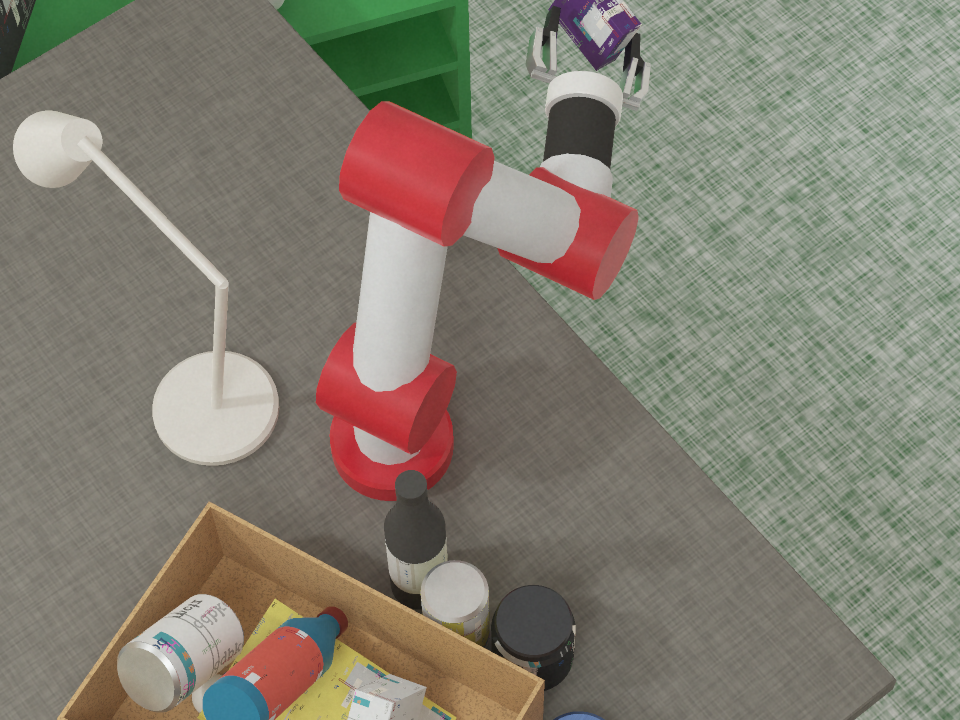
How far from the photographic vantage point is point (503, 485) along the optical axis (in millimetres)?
2274

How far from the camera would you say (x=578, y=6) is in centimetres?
227.6

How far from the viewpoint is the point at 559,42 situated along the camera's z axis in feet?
11.741

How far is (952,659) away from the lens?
3.040 meters

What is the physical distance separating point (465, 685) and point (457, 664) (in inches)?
1.89

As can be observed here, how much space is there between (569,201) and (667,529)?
0.375m

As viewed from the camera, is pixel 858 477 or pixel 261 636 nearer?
pixel 261 636

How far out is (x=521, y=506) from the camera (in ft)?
7.422

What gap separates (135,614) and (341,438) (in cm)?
30.9

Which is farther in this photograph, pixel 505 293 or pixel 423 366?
pixel 505 293

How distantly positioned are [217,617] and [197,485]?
253 mm

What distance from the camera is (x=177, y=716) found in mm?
2150

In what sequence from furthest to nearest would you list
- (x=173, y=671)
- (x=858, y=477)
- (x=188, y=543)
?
(x=858, y=477) > (x=188, y=543) > (x=173, y=671)

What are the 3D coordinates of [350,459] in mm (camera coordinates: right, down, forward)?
(-135, 104, 2252)

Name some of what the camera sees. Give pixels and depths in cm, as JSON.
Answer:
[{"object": "bottle", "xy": [413, 538], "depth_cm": 207.2}]

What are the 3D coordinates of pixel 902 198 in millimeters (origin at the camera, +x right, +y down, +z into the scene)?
(670, -256, 3420)

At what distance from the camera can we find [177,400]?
230.8 centimetres

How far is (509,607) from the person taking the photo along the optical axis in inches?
82.88
